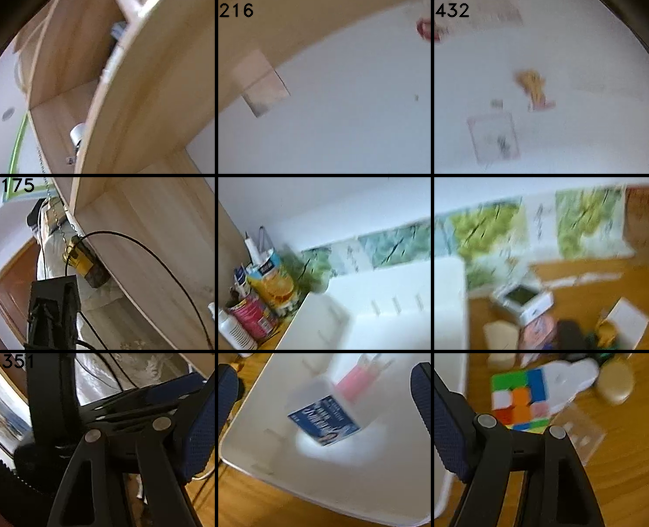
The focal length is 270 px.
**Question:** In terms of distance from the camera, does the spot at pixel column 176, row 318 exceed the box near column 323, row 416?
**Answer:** yes

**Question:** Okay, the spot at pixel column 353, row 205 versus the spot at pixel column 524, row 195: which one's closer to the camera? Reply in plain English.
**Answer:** the spot at pixel column 524, row 195

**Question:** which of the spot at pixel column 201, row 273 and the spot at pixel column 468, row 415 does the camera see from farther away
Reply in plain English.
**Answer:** Farther: the spot at pixel column 201, row 273

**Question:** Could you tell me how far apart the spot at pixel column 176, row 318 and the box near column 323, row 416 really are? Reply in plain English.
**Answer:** I'd say 0.388m.

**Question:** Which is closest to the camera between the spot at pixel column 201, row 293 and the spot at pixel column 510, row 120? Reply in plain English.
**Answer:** The spot at pixel column 510, row 120 is the nearer one.

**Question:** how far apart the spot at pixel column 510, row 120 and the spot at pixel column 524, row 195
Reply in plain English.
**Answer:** About 0.123m, straight-line.

